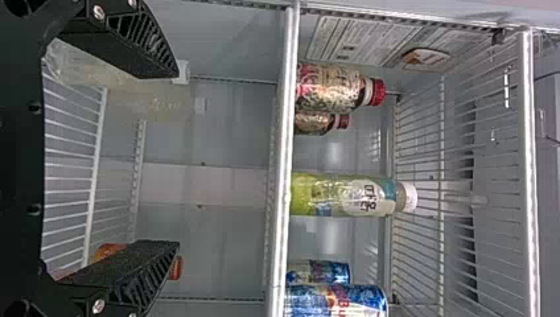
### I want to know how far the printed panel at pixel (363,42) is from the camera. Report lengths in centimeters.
43.5

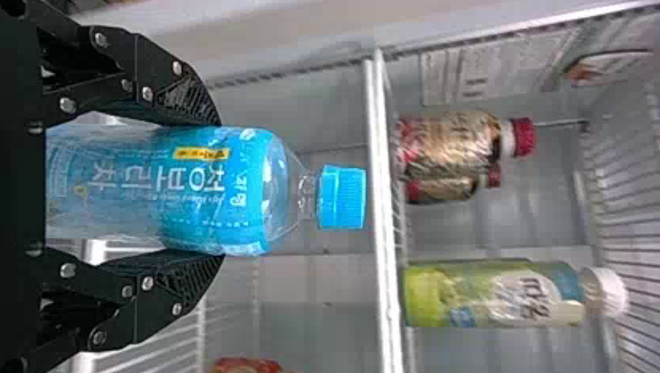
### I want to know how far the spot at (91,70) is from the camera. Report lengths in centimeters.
11.9

